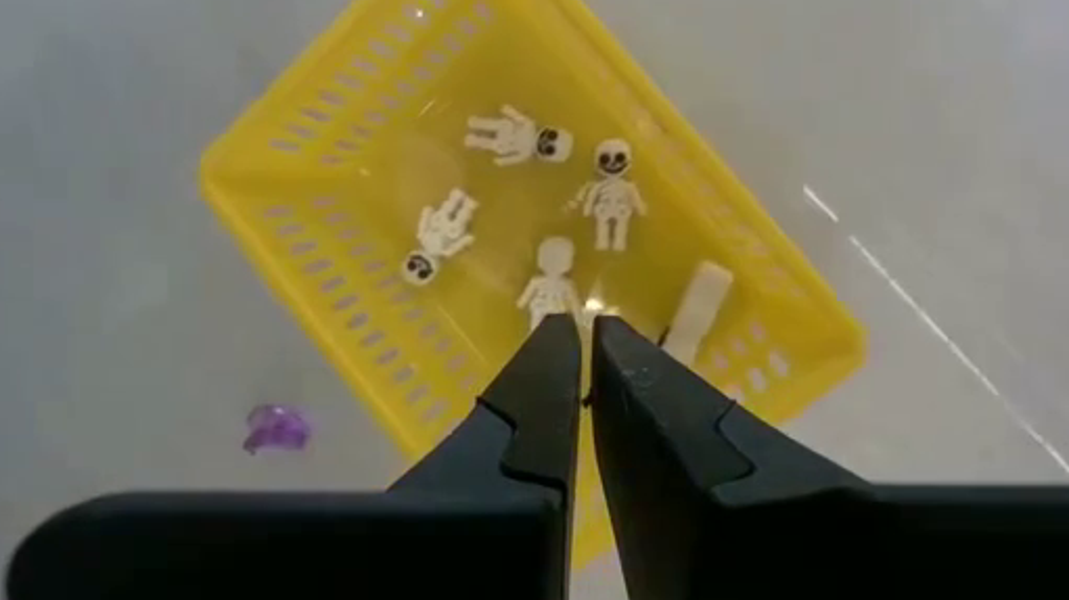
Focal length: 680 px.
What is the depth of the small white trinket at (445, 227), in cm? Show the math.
True size ≈ 3.3 cm
Edge pixels: (402, 268), (474, 201)
Apparent size = √((474 − 402)² + (268 − 201)²) = 98 px
Depth = focal length × true size / apparent size = 680 × 3.3 / 98 = 22.9 cm
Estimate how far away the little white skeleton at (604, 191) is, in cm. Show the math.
True size ≈ 3.0 cm
Edge pixels: (596, 158), (620, 249)
Apparent size = √((620 − 596)² + (249 − 158)²) = 94 px
Depth = focal length × true size / apparent size = 680 × 3.0 / 94 = 21.7 cm
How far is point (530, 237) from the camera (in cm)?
22.5
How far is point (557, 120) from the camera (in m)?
0.219
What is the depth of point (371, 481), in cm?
24.9
